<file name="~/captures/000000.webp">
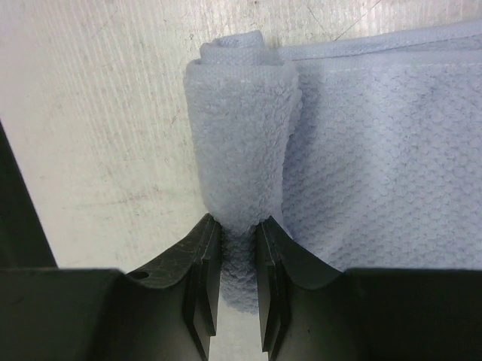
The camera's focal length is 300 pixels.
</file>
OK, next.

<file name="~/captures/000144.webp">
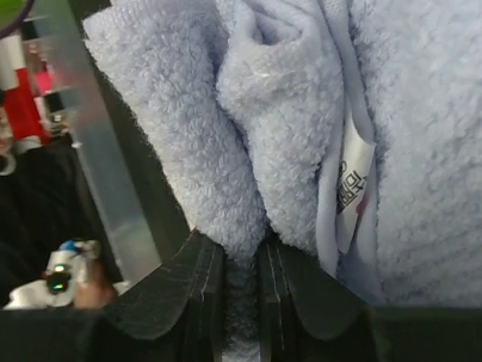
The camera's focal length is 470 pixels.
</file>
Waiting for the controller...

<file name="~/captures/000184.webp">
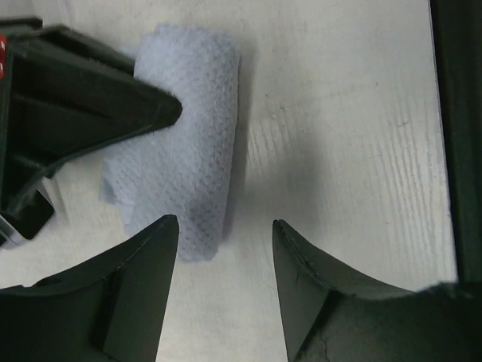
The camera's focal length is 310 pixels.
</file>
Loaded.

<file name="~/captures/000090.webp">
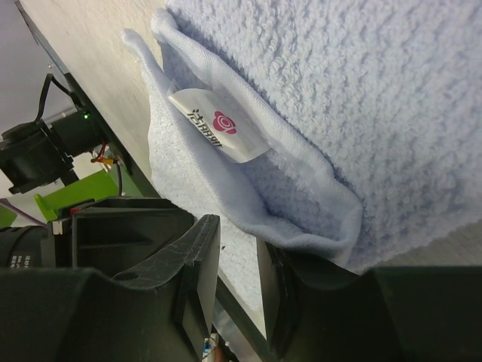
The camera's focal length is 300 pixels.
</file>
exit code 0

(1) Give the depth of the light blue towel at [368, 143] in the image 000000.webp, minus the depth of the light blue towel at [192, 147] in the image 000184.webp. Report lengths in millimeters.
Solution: -36 mm.
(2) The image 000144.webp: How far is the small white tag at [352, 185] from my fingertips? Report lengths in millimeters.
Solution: Approximately 56 mm.
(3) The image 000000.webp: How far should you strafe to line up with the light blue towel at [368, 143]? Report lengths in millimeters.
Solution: Right: 63 mm.
